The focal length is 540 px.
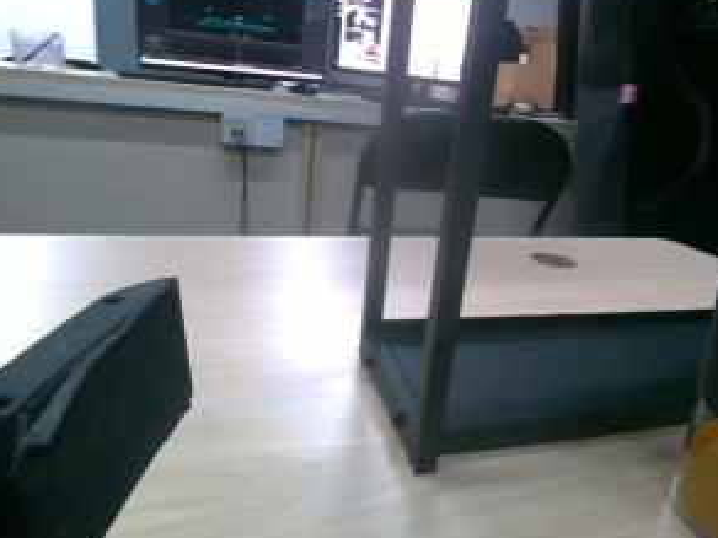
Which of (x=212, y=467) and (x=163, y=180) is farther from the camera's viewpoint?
(x=163, y=180)

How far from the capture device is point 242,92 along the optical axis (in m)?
1.54

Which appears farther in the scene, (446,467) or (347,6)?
(347,6)

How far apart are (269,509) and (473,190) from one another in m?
0.17

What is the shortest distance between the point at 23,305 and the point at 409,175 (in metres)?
0.84

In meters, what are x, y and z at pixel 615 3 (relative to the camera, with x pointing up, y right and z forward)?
(0.738, 0.714, 1.428)

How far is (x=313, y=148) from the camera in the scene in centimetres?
166.2

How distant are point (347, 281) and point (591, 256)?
0.34 meters

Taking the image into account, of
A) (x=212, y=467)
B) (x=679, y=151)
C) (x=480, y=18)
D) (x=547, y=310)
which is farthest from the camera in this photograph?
(x=679, y=151)

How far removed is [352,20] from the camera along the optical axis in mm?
1823

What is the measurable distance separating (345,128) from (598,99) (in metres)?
0.78

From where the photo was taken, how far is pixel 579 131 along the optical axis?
1635mm

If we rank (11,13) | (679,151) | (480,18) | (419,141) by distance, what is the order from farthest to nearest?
(11,13) > (679,151) > (419,141) > (480,18)

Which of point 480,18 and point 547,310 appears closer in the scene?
point 480,18

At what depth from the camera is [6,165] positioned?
1.43 meters

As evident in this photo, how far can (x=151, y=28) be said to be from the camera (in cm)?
171.6

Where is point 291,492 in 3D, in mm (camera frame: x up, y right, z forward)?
(-108, -32, 261)

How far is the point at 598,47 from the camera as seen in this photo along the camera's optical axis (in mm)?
1514

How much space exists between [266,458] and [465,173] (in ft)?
0.58

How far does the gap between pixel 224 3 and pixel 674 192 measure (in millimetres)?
1527

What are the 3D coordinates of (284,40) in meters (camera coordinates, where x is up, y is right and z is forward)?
(0.788, -0.255, 1.847)

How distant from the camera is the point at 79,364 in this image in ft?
0.22

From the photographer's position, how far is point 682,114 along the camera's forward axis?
1514 mm
